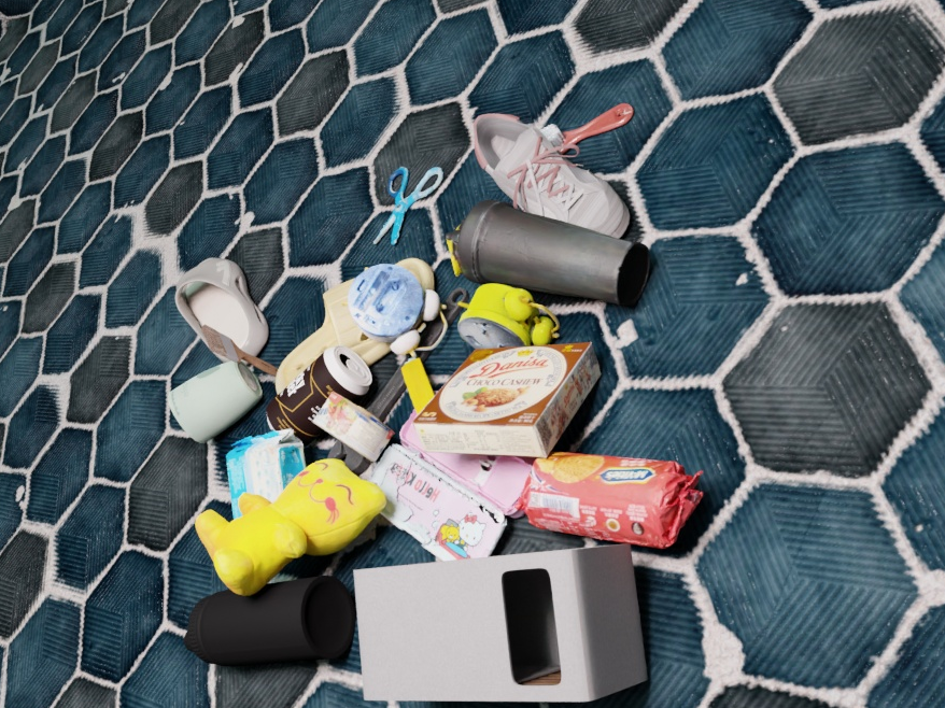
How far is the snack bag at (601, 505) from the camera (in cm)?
90.3
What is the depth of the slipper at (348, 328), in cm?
124.1
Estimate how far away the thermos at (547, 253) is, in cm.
106.3
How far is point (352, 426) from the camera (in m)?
1.095
